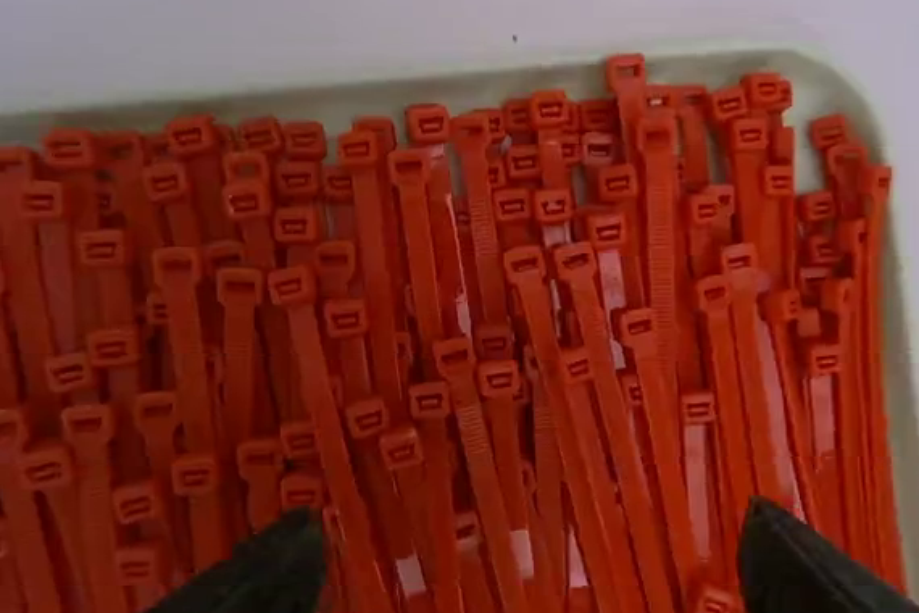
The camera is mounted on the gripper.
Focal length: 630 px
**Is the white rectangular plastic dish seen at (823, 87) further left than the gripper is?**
no

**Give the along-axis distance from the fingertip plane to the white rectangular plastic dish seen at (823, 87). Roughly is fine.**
0.11 meters

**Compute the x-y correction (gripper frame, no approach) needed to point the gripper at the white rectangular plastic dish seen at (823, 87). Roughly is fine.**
0.08 meters to the right / 0.05 meters up

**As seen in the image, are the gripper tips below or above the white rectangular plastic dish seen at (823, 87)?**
below

